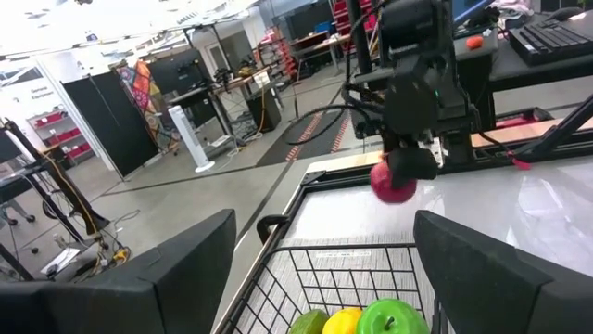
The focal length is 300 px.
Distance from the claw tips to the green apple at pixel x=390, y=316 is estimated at twenty-six centimetres.
